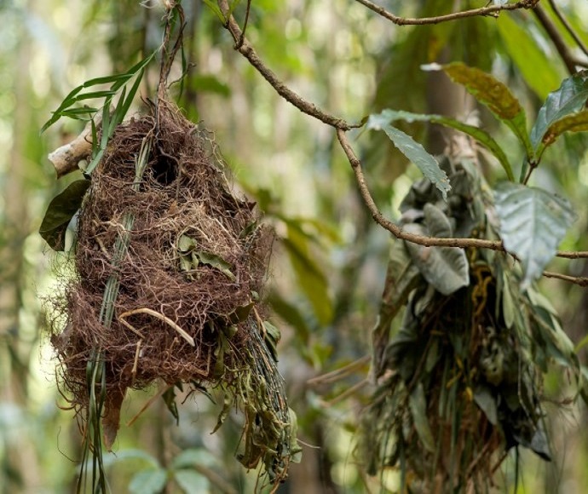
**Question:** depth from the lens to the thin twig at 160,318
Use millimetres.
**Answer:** Somewhere near 1061 mm.

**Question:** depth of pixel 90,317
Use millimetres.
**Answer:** Somewhere near 1064 mm.

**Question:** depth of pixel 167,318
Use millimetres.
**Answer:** Somewhere near 1050 mm.

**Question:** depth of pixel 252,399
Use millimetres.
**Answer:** Somewhere near 1120 mm.

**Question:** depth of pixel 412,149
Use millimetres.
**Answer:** Somewhere near 1110 mm.

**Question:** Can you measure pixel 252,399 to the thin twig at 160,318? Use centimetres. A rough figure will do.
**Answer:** It's about 12 cm.

